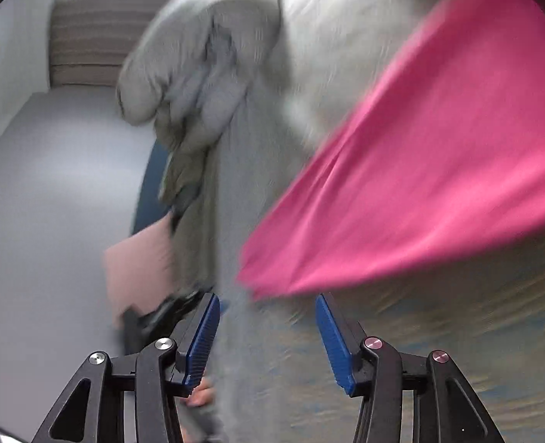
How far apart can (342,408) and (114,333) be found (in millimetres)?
1124

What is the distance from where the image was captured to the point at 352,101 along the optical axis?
0.21 meters

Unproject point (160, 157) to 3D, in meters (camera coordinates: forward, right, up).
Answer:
(1.201, -0.627, 0.371)

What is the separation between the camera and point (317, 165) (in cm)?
22.1

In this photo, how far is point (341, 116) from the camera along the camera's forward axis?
0.23m

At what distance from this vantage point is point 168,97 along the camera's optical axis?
1.978 feet

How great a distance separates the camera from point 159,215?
3.312 ft

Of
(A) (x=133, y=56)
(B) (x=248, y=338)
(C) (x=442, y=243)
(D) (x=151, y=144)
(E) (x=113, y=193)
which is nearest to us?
(C) (x=442, y=243)

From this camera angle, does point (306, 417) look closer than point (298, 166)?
Yes

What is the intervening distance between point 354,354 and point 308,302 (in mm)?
193

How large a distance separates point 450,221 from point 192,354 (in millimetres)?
133

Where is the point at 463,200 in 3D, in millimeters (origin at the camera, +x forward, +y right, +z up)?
(93, 99, 12)

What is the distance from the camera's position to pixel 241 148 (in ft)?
1.72

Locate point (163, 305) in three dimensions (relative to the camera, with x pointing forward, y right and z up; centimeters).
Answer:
(26.2, -13.7, -10.5)

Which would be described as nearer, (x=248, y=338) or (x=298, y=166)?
(x=298, y=166)

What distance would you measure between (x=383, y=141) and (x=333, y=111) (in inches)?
4.74

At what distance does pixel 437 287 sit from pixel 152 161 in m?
1.43

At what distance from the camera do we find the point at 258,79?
513mm

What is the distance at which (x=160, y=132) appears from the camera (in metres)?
0.76

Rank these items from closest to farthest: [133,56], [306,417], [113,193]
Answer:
[306,417]
[133,56]
[113,193]

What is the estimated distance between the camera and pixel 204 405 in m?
0.20

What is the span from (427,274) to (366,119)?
0.12m

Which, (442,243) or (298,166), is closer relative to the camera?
(442,243)
